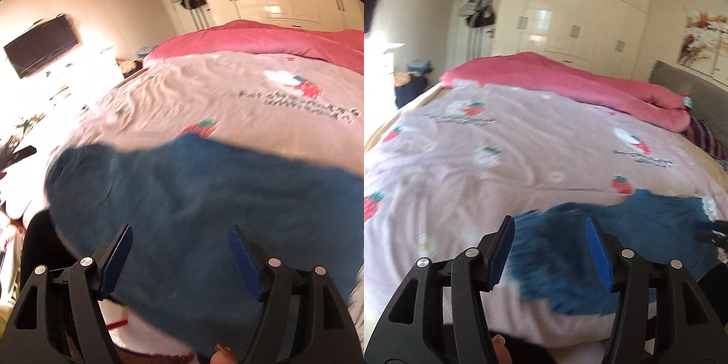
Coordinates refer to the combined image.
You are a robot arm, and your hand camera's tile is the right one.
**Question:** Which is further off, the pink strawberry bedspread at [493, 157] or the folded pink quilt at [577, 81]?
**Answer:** The folded pink quilt

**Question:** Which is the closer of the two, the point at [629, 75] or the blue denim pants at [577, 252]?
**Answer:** The blue denim pants at [577, 252]

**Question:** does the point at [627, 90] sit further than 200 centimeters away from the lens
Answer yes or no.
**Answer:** No

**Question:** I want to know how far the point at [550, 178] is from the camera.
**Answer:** Approx. 34.8 centimeters

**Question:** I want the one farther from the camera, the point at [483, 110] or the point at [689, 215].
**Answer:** The point at [483, 110]

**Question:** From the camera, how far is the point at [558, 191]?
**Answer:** Approx. 32.4 centimeters

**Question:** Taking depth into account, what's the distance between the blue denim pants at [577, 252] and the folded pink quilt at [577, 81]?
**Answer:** Approx. 79.8 centimeters

